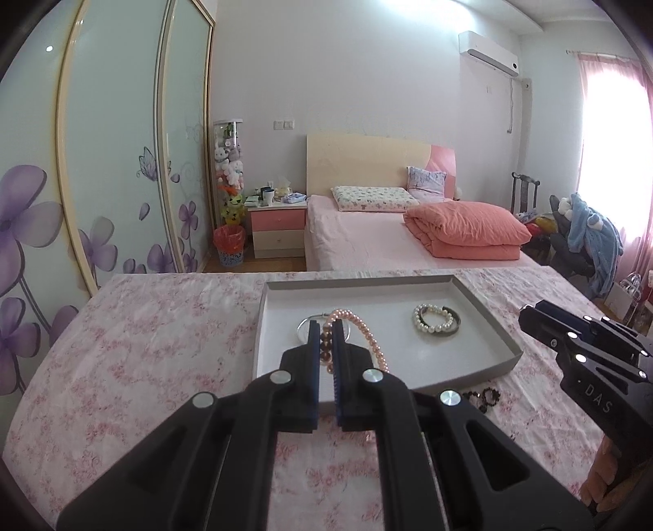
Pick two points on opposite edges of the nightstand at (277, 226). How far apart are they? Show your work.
Actual size ≈ 46.2 cm
Edge pixels: (277, 201), (279, 256)
Apparent size = √((279 - 277)² + (256 - 201)²) = 55 px
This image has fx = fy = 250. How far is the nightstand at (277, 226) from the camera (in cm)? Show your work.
Distance from the camera = focal length × actual size / apparent size = 250 × 46.2 / 55 = 210.0 cm
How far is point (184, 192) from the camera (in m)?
1.51
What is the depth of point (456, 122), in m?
2.02
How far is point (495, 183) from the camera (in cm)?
237.5
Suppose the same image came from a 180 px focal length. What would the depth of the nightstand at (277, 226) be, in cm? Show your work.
Distance from the camera = focal length × actual size / apparent size = 180 × 46.2 / 55 = 151.2 cm
